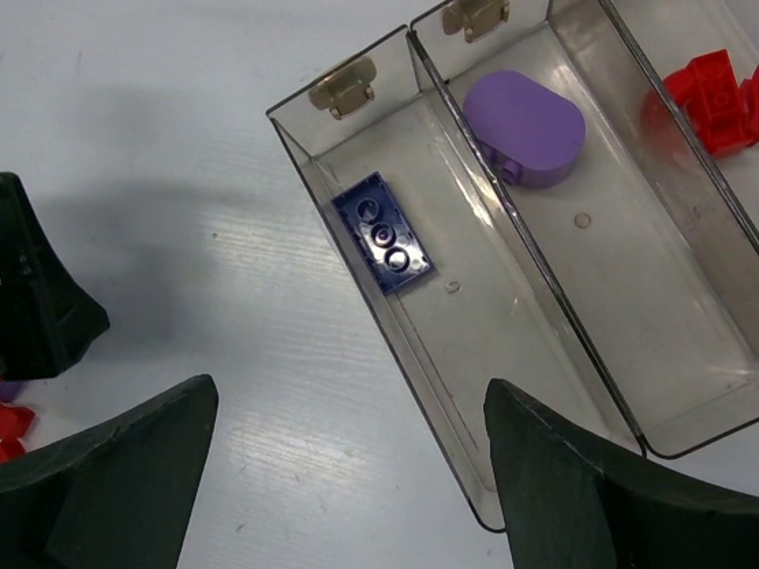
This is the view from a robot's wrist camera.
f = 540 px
The left/right displacement of the dark blue lego located at (376, 221) relative to the tool tip is 0.01 meters to the right.
Distance from the claw tips to the purple lego located at (530, 130) is estimated at 0.18 meters.
Measured along the approach axis, the fingertips are short of the dark blue lego located at (376, 221) by 0.16 meters.
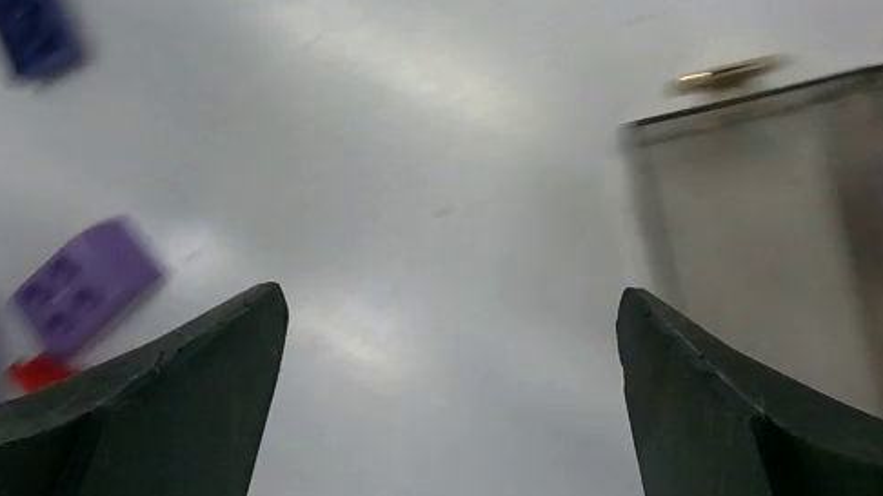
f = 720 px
The left/right displacement of the dark blue lego relative to the tool tip is 0.18 meters to the left.
Measured along the approach axis, the fingertips are short of the dark blue lego by 0.17 meters.
